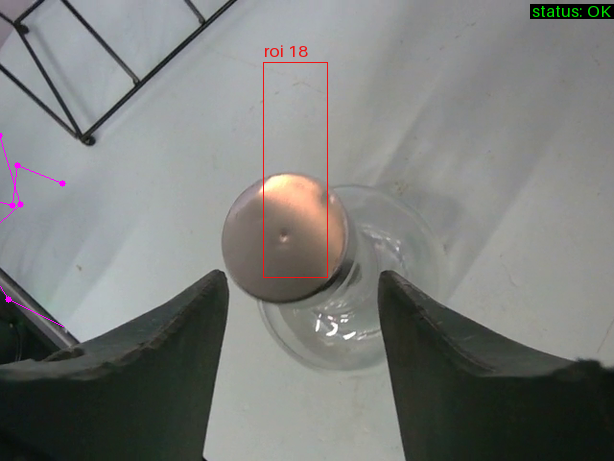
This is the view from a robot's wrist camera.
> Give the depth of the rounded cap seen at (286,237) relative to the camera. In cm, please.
roughly 9.9 cm
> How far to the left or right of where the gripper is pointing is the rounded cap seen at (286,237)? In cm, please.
left: 0.3 cm
